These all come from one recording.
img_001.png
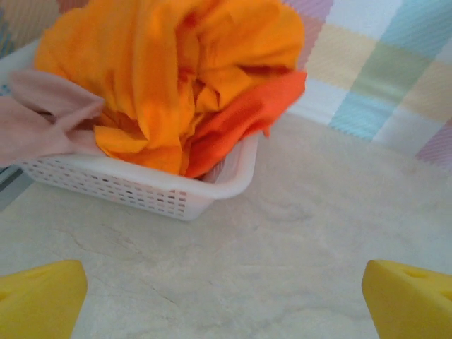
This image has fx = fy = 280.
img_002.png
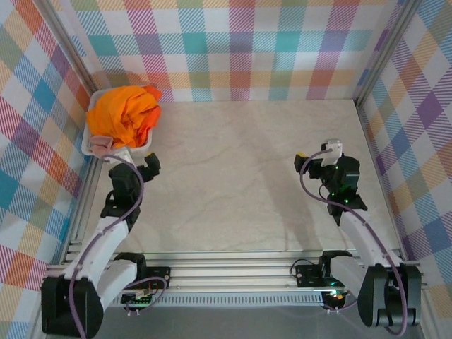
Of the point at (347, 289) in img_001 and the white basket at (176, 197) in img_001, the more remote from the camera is the point at (347, 289) in img_001.
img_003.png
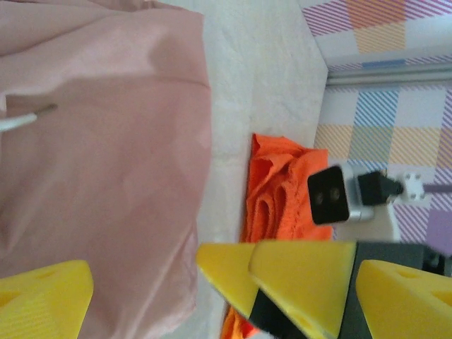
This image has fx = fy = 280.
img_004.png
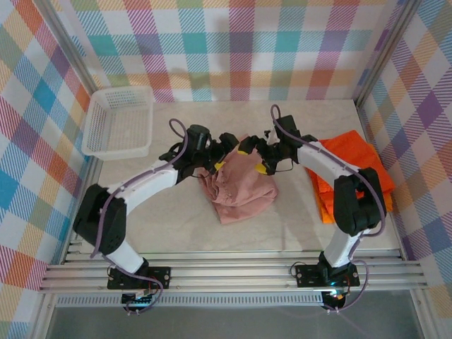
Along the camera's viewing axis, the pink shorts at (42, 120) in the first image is 22.1 cm out.
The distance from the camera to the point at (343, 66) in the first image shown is 45.6 cm.
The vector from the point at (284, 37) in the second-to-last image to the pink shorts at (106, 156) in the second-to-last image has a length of 40.8 cm.
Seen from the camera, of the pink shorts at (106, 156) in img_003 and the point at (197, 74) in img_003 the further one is the point at (197, 74) in img_003.
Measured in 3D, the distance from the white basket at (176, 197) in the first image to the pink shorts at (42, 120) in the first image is 12.7 cm.
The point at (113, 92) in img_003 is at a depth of 19.3 cm.
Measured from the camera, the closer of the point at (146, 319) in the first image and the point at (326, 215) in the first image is the point at (146, 319) in the first image.
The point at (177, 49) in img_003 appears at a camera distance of 21.3 cm.
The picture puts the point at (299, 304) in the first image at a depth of 27.9 cm.
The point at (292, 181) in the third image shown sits 43.5 cm from the camera.
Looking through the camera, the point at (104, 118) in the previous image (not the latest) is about 19.2 cm away.
